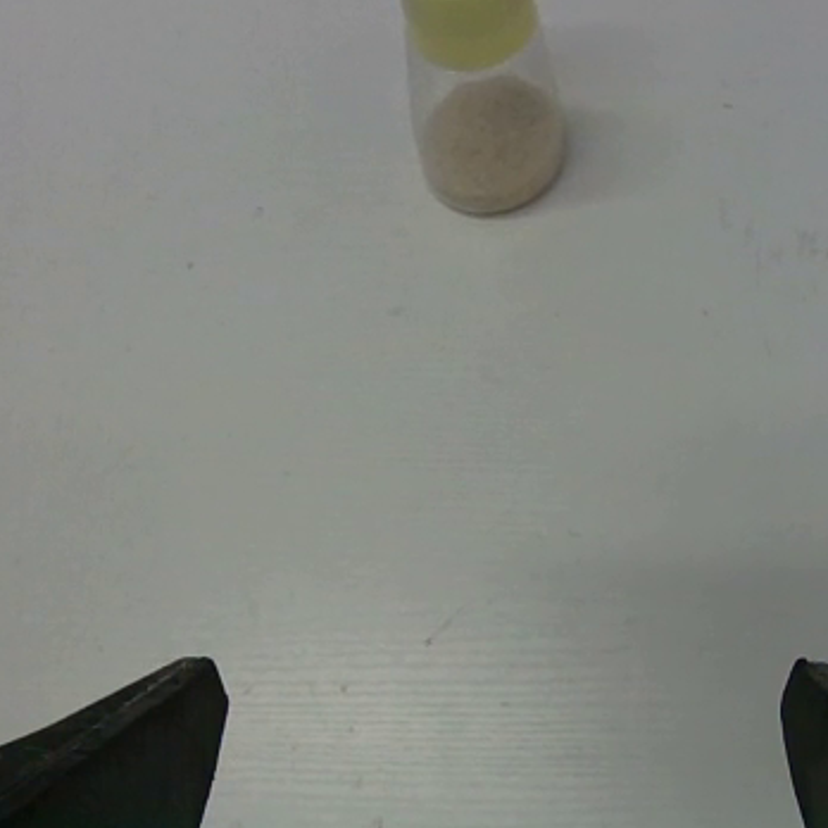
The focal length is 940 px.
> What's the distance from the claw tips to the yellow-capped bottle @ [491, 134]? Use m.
around 0.277 m
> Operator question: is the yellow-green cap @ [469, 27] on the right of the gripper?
no
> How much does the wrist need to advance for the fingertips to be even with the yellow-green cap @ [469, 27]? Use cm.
around 25.6 cm
